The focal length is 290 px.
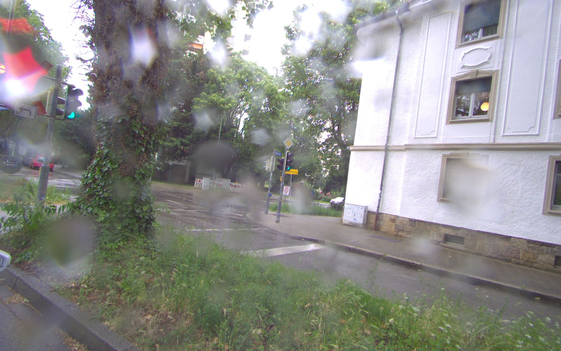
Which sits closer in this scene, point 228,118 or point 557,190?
point 557,190

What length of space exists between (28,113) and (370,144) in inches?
501

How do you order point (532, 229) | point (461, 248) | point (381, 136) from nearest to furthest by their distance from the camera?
point (532, 229) < point (461, 248) < point (381, 136)

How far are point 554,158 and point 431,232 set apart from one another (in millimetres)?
4418

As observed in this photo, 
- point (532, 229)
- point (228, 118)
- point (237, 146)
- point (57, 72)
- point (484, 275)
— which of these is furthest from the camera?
point (228, 118)

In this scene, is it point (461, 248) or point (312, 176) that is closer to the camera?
point (461, 248)

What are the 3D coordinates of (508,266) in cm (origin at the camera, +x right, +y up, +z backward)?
(712, -251, -906)

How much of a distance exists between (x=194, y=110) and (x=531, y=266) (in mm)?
30986

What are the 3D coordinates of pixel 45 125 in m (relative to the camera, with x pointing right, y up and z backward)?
(-5.44, 1.27, -6.64)

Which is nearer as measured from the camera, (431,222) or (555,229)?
(555,229)

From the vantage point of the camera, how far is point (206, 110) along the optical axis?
106 feet

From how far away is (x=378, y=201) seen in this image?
13629 mm

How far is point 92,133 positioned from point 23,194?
33.3 meters

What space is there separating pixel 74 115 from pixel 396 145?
1205 centimetres

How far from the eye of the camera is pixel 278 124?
1438 inches

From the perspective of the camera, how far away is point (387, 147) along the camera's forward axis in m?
13.4

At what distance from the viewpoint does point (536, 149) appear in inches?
370

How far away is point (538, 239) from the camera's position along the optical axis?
9.21 m

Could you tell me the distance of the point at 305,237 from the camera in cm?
1009

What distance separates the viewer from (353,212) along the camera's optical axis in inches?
553

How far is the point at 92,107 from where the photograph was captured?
33962 millimetres

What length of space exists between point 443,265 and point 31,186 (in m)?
13.6

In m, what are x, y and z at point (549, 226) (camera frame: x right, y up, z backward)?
(8.40, -1.31, -9.04)
